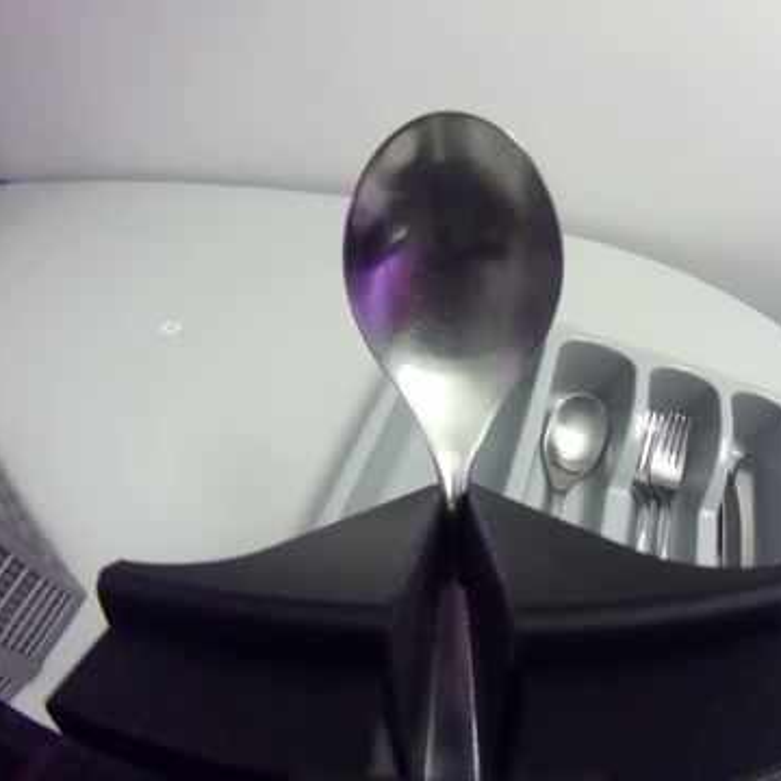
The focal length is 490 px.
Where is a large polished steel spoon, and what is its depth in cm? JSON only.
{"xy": [452, 239], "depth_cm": 9.2}
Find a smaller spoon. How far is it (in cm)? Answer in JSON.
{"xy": [575, 434], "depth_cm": 32.2}
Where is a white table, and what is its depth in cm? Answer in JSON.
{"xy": [152, 259], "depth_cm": 44.7}
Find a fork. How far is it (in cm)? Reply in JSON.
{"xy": [658, 461], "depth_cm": 31.6}
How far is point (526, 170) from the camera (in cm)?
9.0
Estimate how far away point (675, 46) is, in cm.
38.5
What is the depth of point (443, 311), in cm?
9.7
